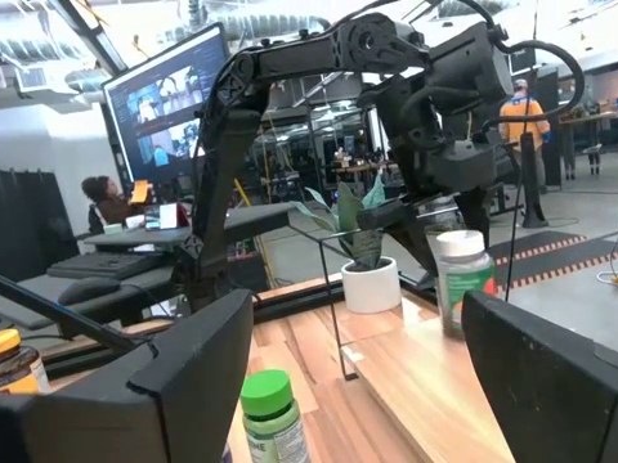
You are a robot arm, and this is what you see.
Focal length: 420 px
Operator: To move the white cap located at (461, 242) farther from the middle of the picture, which way would it have to go, left or right?
Robot: right
Operator: To move the white cap located at (461, 242) onto the spot of the yellow lid by the shortest path, which way does it go in the image, left or right?
Robot: left
Operator: Is the yellow lid less or more of a hazard to an arm working on the right side of the view than to one on the left?
Robot: less
Operator: With a gradient filter shading the lower part of the frame, which of the yellow lid or the white cap located at (461, 242) receives heavier shading?
Robot: the yellow lid
